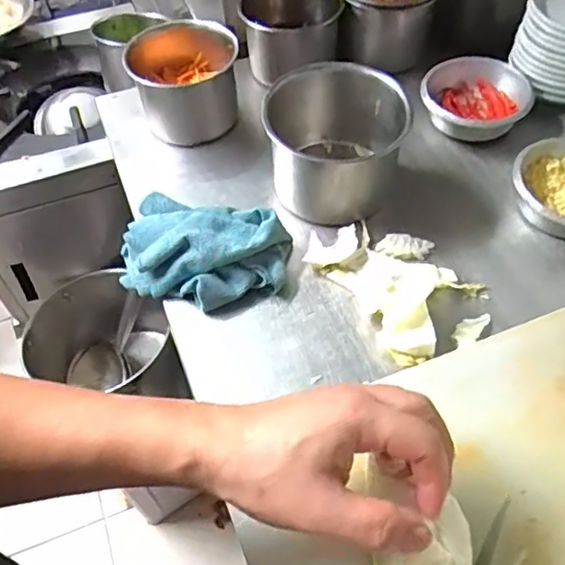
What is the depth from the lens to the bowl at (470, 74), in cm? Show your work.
Opposite edges: (420, 97), (535, 97)
Actual size across the view: about 12.7 cm
Size in the image = 535 - 420 = 115 px
Focal length: about 590 px
Distance = focal length * actual size / size in the image = 590 * 12.7 / 115 = 65.2 cm
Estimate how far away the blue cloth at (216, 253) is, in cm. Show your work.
Opposite edges: (122, 244), (287, 268)
Actual size across the view: about 15.2 cm
Size in the image = sqrt((287 - 122)^2 + (268 - 244)^2) = 167 px
Distance = focal length * actual size / size in the image = 590 * 15.2 / 167 = 53.7 cm
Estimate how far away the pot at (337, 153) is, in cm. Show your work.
Opposite edges: (337, 61), (337, 225)
Actual size across the view: about 16.2 cm
Size in the image = 225 - 61 = 164 px
Distance = focal length * actual size / size in the image = 590 * 16.2 / 164 = 58.3 cm
